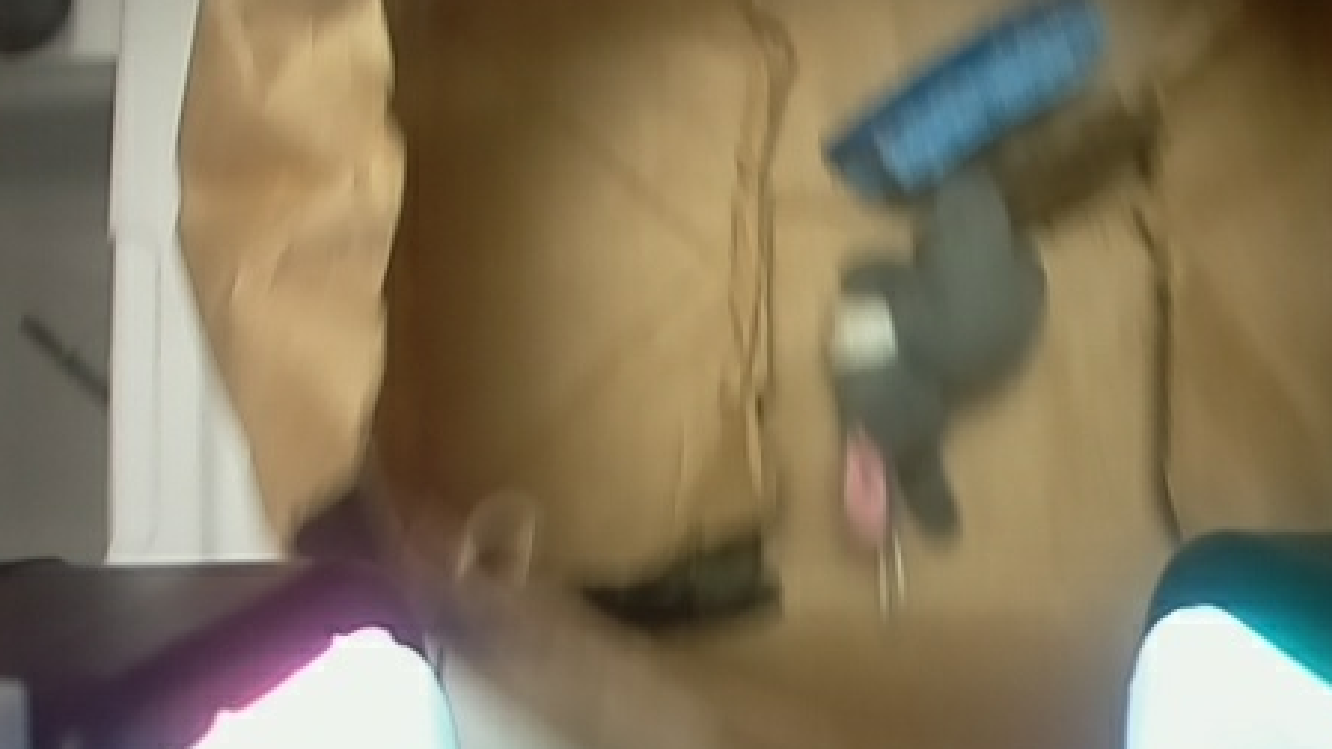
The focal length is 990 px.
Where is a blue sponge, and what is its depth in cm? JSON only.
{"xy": [964, 93], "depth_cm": 23.3}
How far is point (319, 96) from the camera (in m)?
0.15
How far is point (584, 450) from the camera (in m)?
0.24
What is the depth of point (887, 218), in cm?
24.8
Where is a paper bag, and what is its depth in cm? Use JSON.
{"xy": [266, 147], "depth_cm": 15.5}
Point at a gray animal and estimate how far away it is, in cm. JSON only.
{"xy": [946, 334], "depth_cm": 22.0}
